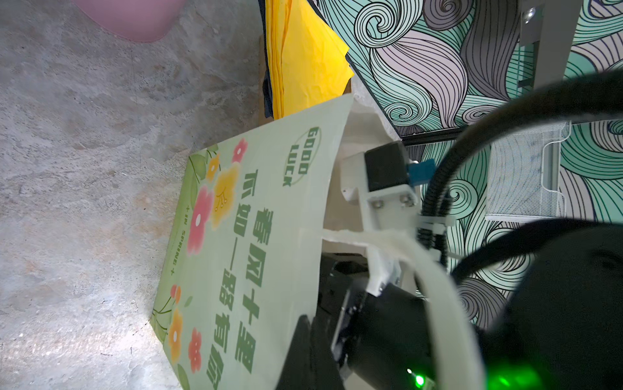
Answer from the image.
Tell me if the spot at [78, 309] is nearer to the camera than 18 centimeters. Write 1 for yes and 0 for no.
0

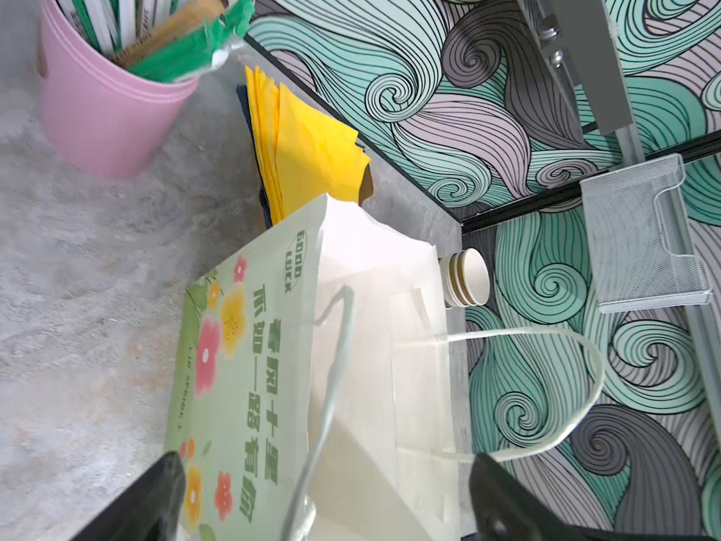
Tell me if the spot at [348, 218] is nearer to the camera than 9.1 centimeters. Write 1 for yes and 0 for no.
0

